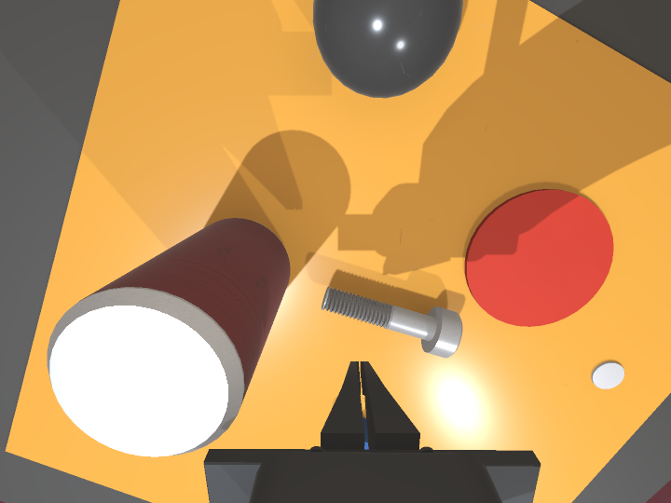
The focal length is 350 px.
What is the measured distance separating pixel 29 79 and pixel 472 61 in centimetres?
25.5

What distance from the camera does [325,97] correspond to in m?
0.20

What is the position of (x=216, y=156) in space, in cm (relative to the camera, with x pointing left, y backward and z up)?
(7.2, -21.1, 5.7)

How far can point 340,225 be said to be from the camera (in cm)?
22.2

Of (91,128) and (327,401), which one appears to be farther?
(327,401)

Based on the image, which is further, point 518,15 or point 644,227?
point 644,227

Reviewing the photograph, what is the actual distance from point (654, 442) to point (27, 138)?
1.607 feet

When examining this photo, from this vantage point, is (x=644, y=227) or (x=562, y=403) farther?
(x=562, y=403)

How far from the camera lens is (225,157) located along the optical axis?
21.1 cm

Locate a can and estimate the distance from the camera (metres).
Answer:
[171,341], 0.109 metres

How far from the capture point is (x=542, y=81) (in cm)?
19.7

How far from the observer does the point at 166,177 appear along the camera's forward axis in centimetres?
21.5

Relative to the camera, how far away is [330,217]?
221 millimetres

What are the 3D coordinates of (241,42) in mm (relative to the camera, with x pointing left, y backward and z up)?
(52, -193, 116)

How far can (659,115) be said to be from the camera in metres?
0.20

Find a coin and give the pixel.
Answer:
(608, 374)

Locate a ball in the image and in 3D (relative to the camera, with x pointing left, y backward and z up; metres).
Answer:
[385,41], at (-0.020, -0.137, 0.083)

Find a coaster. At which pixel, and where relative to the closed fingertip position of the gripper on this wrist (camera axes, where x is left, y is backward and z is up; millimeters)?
[539,257], offset (-118, -48, 53)

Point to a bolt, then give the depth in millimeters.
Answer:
(428, 328), 217 millimeters

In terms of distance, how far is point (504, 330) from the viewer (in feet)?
0.79

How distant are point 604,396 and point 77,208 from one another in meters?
0.39

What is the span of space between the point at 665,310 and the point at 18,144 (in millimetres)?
431
